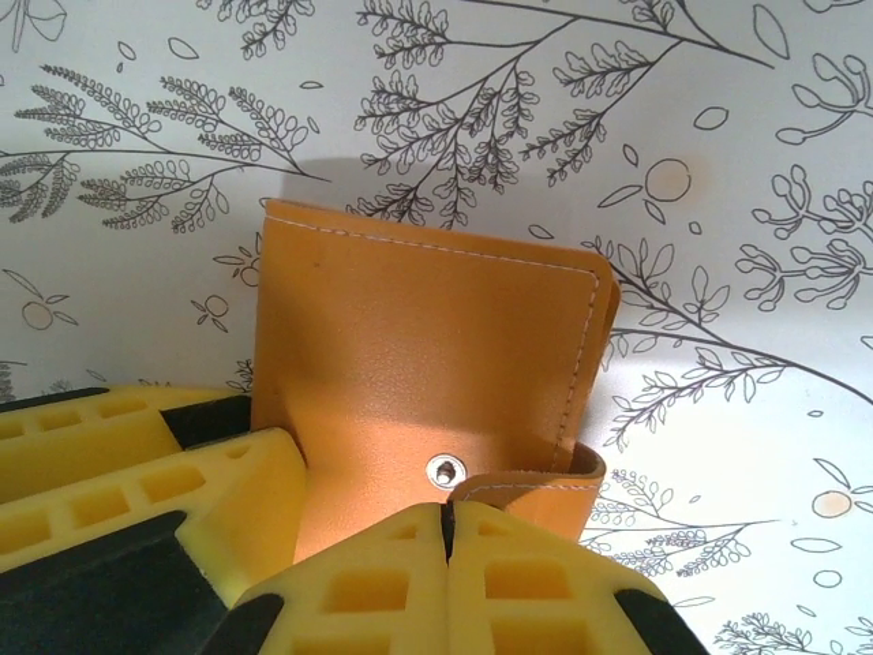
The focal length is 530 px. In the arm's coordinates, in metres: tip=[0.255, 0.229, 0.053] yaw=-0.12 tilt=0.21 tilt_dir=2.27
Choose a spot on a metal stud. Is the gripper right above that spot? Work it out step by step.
Metal stud: pixel (444, 471)
Spot straight below the gripper: (462, 457)
Gap right in the picture ≈ -0.005 m
Gap up in the picture ≈ -0.004 m
Picture right, in the arm's axes = (cos(yaw), sin(yaw)) = (cos(-0.12), sin(-0.12)) = (0.993, -0.120)
Picture up, in the arm's axes = (-sin(yaw), cos(yaw)) = (0.120, 0.993)
Move = gap right × picture right + gap up × picture up = -0.005 × (0.993, -0.120) + (-0.004) × (0.120, 0.993) = (-0.005, -0.003) m
Target = tip + move = (0.255, 0.229) + (-0.005, -0.003) = (0.250, 0.226) m
Length of the move = √((-0.005)² + (-0.003)²) = 0.006 m
Lined up (within 0.02 m)? 0.006 < 0.02, so yes
